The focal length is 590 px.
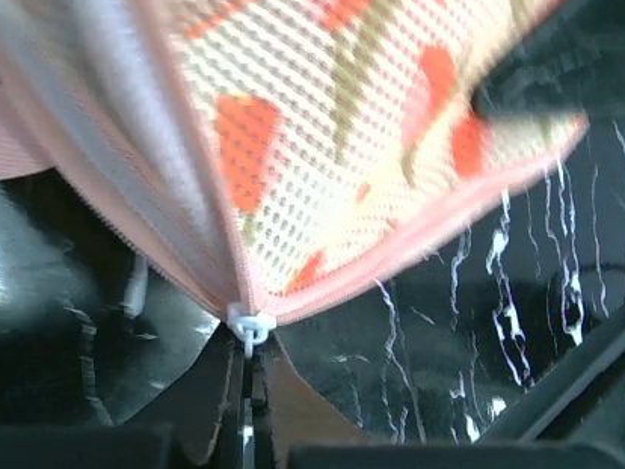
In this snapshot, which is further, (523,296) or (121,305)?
(523,296)

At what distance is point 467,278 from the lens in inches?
10.28

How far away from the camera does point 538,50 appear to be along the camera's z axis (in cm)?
18.3

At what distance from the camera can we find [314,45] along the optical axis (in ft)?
0.390

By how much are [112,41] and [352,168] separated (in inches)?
2.38

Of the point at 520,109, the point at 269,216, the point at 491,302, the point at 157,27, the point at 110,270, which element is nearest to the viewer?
the point at 157,27

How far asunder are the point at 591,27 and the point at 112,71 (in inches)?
5.79

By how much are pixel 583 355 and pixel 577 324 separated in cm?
3.0

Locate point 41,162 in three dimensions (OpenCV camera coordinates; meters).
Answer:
(-0.063, -0.017, 0.133)

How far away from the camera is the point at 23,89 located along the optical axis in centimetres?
10.5

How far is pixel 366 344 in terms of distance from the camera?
0.218 meters

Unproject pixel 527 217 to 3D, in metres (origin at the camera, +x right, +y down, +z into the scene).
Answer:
(0.103, -0.008, 0.295)

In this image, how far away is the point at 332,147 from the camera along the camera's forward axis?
12.9cm

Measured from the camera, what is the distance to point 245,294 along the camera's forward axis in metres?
0.120

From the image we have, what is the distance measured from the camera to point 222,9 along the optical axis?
105mm

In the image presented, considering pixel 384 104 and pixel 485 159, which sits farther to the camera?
pixel 485 159

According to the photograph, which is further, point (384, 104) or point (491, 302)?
point (491, 302)

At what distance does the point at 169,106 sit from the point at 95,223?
0.059m

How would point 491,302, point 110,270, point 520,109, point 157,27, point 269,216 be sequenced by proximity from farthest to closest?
point 491,302 → point 520,109 → point 110,270 → point 269,216 → point 157,27

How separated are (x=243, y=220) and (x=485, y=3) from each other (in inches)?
3.57

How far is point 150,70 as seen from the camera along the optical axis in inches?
3.85

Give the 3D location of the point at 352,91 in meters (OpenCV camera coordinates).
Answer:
(0.008, -0.031, 0.129)

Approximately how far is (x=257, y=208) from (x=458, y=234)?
0.509 feet
